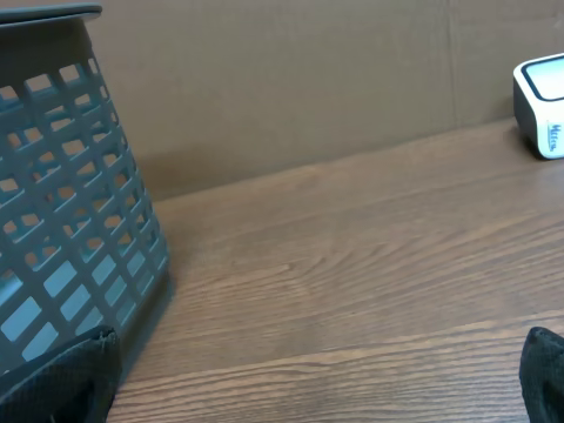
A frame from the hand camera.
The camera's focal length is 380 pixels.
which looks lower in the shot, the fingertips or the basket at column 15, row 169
The fingertips are lower in the shot.
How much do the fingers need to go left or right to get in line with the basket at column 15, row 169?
To line the gripper up with the basket, it needs to move 186 mm left.
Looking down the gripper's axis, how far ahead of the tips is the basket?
The forward distance from the fingertips along the gripper's pointing direction to the basket is 150 mm.
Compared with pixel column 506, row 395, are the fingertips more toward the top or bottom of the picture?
The fingertips are closer to the top edge than pixel column 506, row 395.
